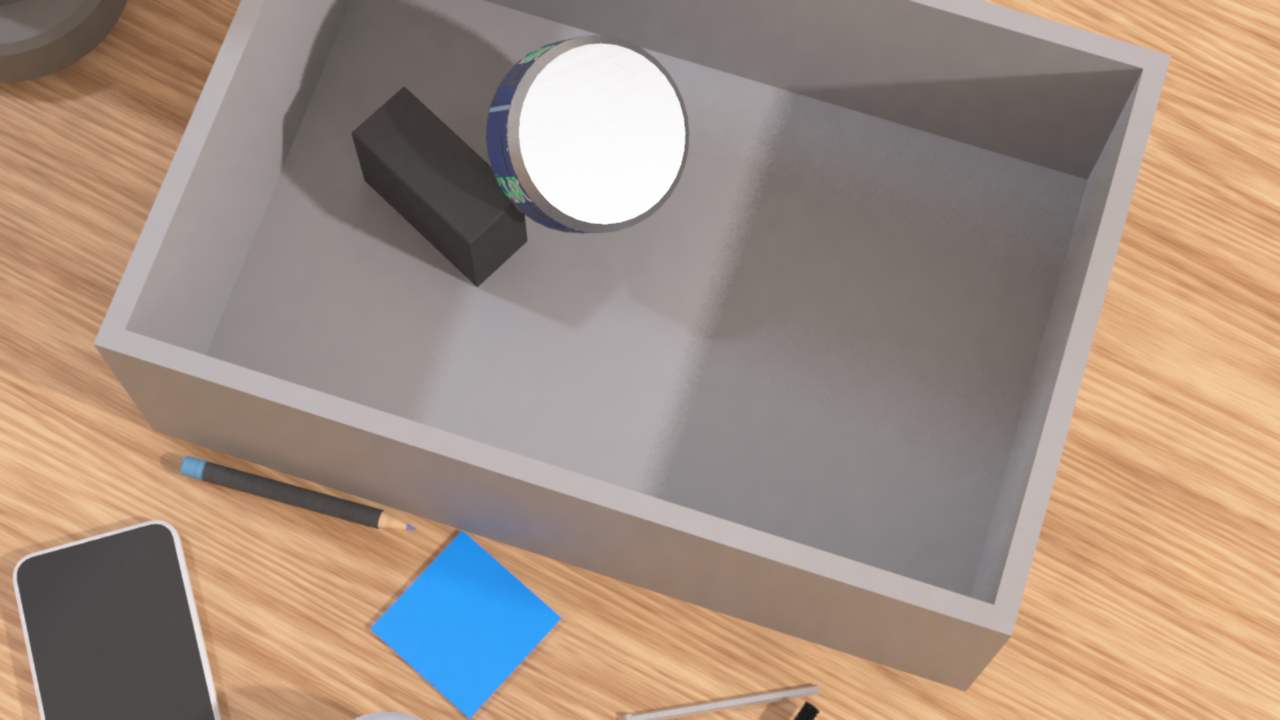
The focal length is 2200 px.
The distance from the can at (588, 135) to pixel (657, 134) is 1.3 inches.
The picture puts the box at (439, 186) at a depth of 38.2 inches.
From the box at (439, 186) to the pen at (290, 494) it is 6.0 inches.
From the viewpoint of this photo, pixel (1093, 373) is 39.6 inches away.
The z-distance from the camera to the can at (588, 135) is 37.1 inches.
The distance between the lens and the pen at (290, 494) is 38.4 inches.
